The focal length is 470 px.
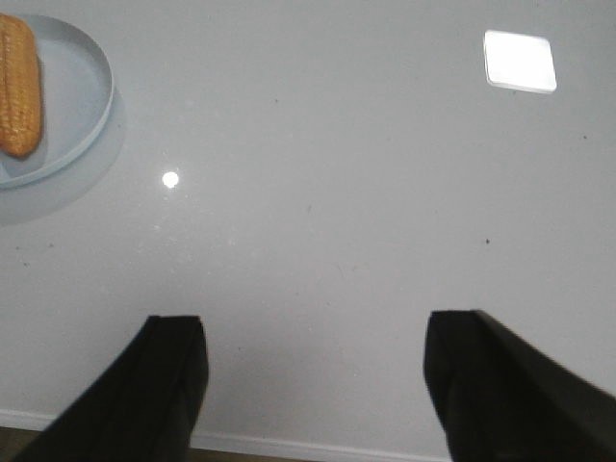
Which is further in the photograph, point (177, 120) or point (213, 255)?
point (177, 120)

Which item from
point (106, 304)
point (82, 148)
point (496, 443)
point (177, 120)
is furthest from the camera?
point (177, 120)

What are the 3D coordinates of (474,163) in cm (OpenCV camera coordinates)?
(15.4, -5.1, 43.0)

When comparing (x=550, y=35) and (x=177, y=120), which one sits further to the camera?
(x=550, y=35)

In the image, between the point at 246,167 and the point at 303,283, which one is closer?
the point at 303,283

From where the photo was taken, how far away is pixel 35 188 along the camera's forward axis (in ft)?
1.247

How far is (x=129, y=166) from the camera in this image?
1.299ft

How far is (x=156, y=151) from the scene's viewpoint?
1.329 feet

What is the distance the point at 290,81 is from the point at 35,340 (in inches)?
11.92

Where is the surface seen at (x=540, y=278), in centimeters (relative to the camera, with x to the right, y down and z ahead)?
(18.8, 4.7, 38.2)

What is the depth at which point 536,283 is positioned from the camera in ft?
1.245

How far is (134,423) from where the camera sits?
3.02 inches

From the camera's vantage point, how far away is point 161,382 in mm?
86

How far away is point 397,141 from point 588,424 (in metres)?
0.381

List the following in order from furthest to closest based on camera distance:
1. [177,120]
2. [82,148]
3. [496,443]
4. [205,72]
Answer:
[205,72] → [177,120] → [82,148] → [496,443]

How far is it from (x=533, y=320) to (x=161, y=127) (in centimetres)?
34.3

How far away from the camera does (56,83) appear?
16.93 inches

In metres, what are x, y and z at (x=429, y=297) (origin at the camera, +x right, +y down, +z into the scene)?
(0.096, 0.060, 0.365)

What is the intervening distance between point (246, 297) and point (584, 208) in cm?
30.3

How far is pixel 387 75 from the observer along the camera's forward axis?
470 mm

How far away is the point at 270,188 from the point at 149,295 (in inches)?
5.06

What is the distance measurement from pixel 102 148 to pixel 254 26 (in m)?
0.199

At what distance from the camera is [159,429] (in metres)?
0.076
